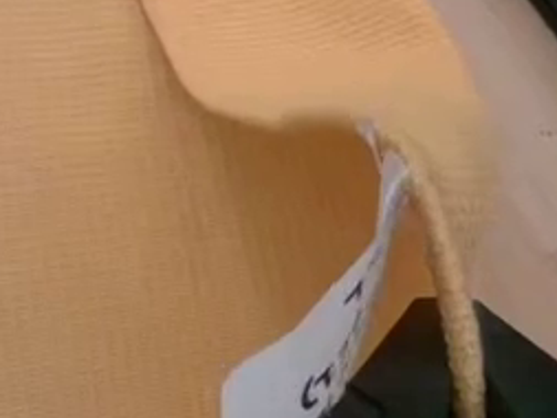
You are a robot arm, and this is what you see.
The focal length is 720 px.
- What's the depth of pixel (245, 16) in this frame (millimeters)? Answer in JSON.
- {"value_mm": 217}
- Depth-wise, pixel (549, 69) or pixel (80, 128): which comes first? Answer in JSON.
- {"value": "pixel (80, 128)"}
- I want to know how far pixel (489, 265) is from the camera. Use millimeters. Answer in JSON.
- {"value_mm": 227}
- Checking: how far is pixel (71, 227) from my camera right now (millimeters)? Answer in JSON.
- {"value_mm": 206}
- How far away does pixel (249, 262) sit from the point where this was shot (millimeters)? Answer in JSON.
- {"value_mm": 206}
